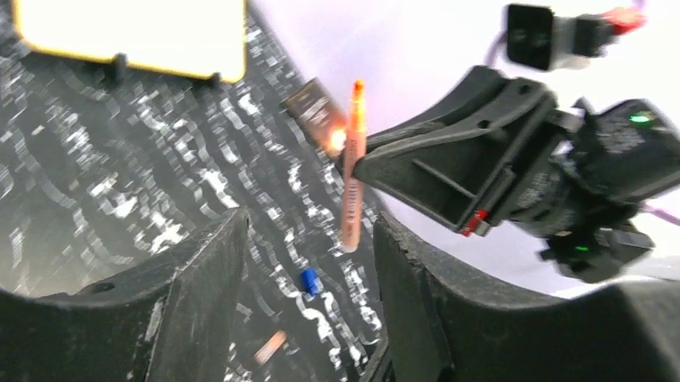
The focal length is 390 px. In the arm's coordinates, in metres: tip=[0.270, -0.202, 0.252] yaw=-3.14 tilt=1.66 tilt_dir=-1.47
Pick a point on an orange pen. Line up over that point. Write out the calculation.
Orange pen: pixel (355, 151)
Spot straight below the gripper: (60, 377)
Offset right in the picture ~ 0.030 m
Offset up in the picture ~ 0.065 m
Picture right, in the arm's axes = (cos(yaw), sin(yaw)) = (cos(-3.14), sin(-3.14)) = (-1.000, -0.002)
Picture up, in the arm's axes = (-sin(yaw), cos(yaw)) = (0.002, -1.000)
Move = offset right * picture right + offset up * picture up = 0.030 * (-1.000, -0.002) + 0.065 * (0.002, -1.000) = (-0.030, -0.065) m
New position = tip + move = (0.270, -0.202) + (-0.030, -0.065) = (0.240, -0.267) m
Length of the move = sqrt((-0.030)**2 + (-0.065)**2) = 0.072 m
Lined up already (within 0.02 m)? 0.072 >= 0.02, so no
